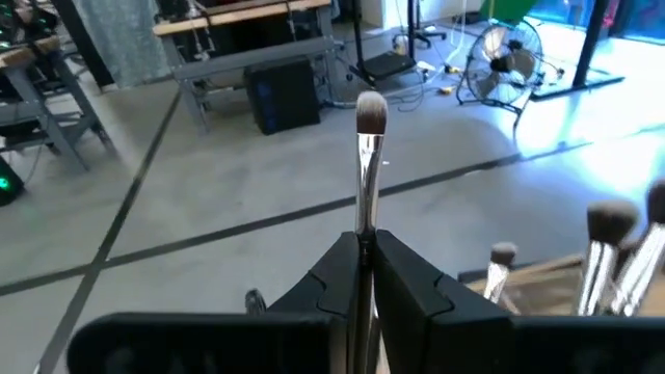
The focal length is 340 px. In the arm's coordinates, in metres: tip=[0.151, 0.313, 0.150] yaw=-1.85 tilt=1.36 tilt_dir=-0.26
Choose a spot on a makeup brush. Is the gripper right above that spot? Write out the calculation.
Makeup brush: pixel (610, 213)
Spot straight below the gripper: (366, 248)
Offset right in the image ≈ 0.127 m
Offset up in the image ≈ 0.056 m
Image right, in the arm's axes = (cos(yaw), sin(yaw)) = (cos(-1.85), sin(-1.85)) = (-0.276, -0.961)
Image up, in the arm's axes = (-sin(yaw), cos(yaw)) = (0.961, -0.276)
Move = offset right × image right + offset up × image up = 0.127 × (-0.276, -0.961) + 0.056 × (0.961, -0.276) = (0.019, -0.138) m
New position = tip + move = (0.151, 0.313) + (0.019, -0.138) = (0.170, 0.175) m
Distance to move = √(0.019² + (-0.138)²) = 0.139 m
Lined up (within 0.02 m)? 0.139 ≥ 0.02, so no
